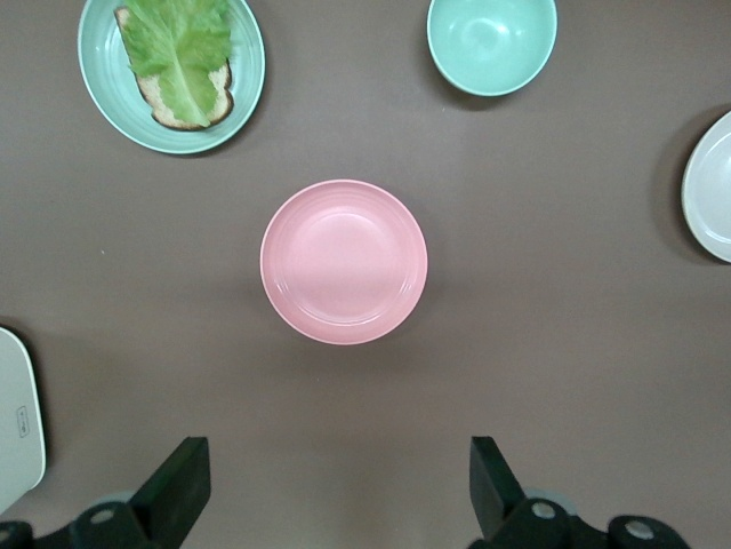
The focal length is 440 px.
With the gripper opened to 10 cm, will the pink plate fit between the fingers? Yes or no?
no
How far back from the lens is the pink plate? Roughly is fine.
55 cm
